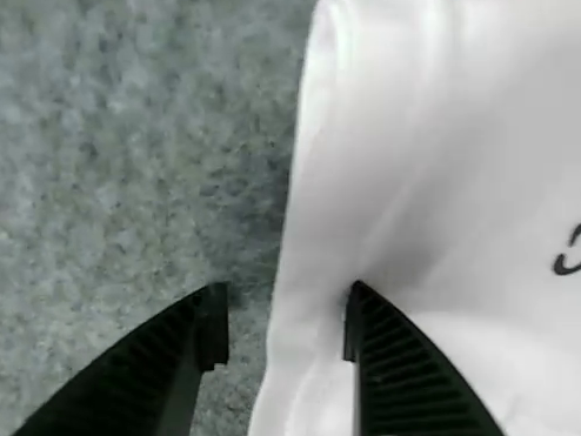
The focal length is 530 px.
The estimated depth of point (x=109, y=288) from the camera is 11.9 centimetres.
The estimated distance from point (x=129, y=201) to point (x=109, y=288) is 2.3 centimetres.
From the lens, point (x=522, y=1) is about 9.4 centimetres away.
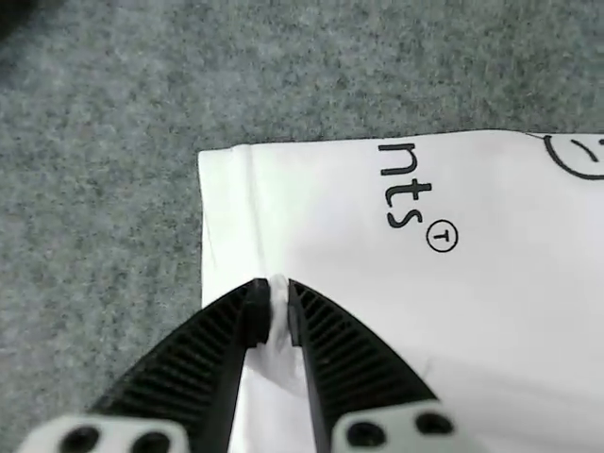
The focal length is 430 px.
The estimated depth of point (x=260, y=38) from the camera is 15.8 centimetres.
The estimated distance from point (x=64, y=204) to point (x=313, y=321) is 10.5 centimetres.
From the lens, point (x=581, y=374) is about 14.5 centimetres away.
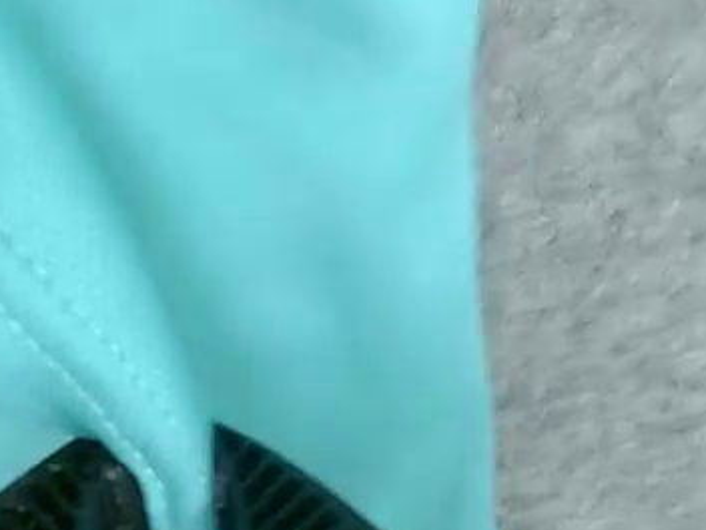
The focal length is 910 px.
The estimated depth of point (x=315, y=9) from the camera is 14.5 centimetres.
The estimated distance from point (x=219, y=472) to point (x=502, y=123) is 8.4 centimetres.
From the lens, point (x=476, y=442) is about 18.4 centimetres away.
